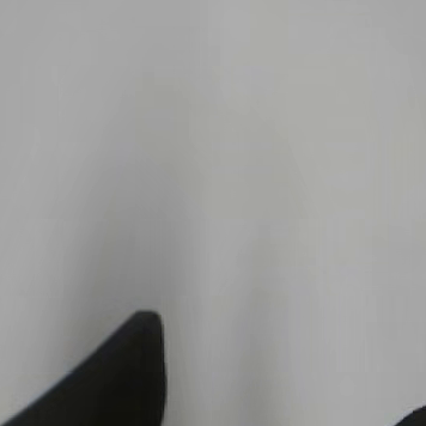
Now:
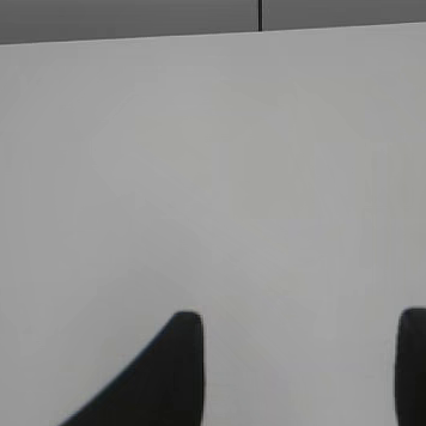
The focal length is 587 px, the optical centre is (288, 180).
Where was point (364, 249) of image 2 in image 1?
[403, 114]
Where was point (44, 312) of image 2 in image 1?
[39, 134]
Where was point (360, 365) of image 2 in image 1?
[379, 247]
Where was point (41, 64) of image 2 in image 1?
out of view
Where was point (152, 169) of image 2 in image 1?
out of view
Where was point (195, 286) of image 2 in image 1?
[210, 130]
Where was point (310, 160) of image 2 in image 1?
out of view
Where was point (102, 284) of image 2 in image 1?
[105, 110]
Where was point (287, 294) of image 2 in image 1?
[311, 156]
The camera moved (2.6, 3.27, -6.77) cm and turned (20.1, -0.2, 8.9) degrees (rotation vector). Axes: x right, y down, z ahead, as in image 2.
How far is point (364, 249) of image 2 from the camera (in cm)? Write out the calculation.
In image 1: (403, 114)
Lens distortion: small
Without the rotation = (403, 114) rotated by (-20.1, 0.2, -8.9) degrees = (412, 304)
Disparity in y = 304 - 249 = 55 px
Pixels from centre = 304 - 180 = 124 px
Depth = (focal length · move down - pixels from centre · move ahead) / disparity = (587 · 3.27 - 124 · (-6.77)) / 55 = (1919.49 - (-839.48)) / 55 = 2758.97 / 55 = 50.2 cm
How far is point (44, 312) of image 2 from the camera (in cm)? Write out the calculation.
In image 1: (39, 134)
Lens distortion: small
Without the rotation = (39, 134) rotated by (-20.1, 0.2, -8.9) degrees = (42, 385)
Disparity in y = 385 - 312 = 73 px
Pixels from centre = 385 - 180 = 205 px
Depth = (focal length · move down - pixels from centre · move ahead) / disparity = (587 · 3.27 - 205 · (-6.77)) / 73 = (1919.49 - (-1387.85)) / 73 = 3307.34 / 73 = 45.3 cm
